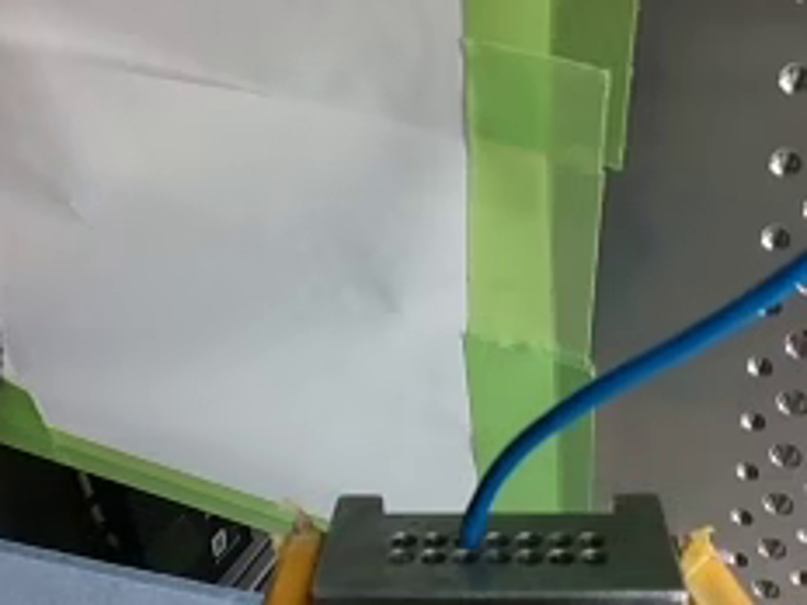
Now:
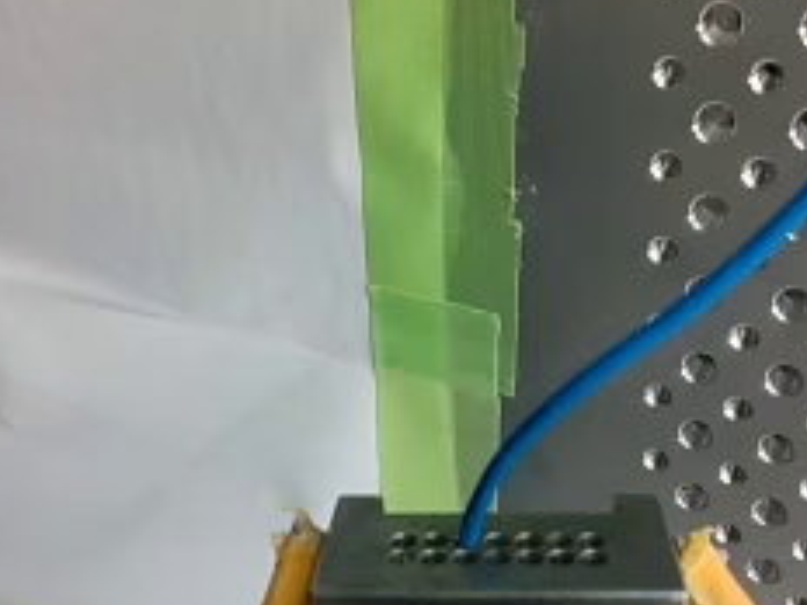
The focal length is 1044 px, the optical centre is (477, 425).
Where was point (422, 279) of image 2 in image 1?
[525, 33]
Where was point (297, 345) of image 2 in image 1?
[383, 117]
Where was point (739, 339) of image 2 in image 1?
out of view
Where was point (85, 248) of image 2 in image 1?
[152, 12]
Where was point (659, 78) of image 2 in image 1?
out of view
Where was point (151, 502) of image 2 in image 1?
[227, 296]
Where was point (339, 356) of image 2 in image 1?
[428, 128]
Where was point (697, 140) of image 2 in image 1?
out of view
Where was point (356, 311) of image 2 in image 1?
[449, 74]
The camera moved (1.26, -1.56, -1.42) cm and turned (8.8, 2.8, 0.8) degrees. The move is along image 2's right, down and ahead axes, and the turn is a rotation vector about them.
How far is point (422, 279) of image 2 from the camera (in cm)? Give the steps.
Same point in image 1: (525, 33)
Lens distortion: small
Corrected for the turn = (525, 33) rotated by (-8.8, -2.8, -0.8) degrees = (469, 207)
Shift in y = 207 - 279 = -72 px
Pixels from centre = 207 - 425 = -218 px
Depth = (focal length · move down - pixels from centre · move ahead) / shift = (1044 · (-1.56) - (-218) · (-1.42)) / (-72) = (-1628.64 - 309.56) / (-72) = -1938.2 / (-72) = 26.9 cm
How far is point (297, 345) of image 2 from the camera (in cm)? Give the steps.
Same point in image 1: (383, 117)
Lens distortion: small
Corrected for the turn = (383, 117) rotated by (-8.8, -2.8, -0.8) degrees = (332, 285)
Shift in y = 285 - 345 = -60 px
Pixels from centre = 285 - 425 = -140 px
Depth = (focal length · move down - pixels from centre · move ahead) / shift = (1044 · (-1.56) - (-140) · (-1.42)) / (-60) = (-1628.64 - 198.8) / (-60) = -1827.44 / (-60) = 30.5 cm
